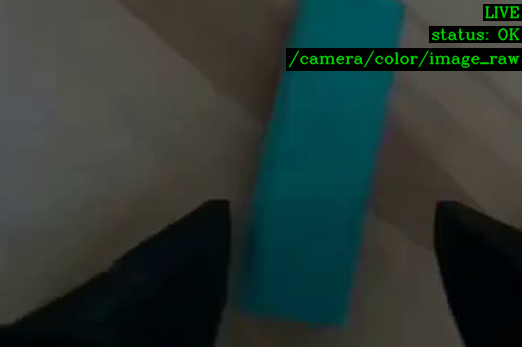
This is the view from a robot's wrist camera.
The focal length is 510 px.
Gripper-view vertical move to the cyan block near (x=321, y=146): up
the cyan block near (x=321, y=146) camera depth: 110 millimeters
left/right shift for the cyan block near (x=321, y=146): left: 3 millimeters
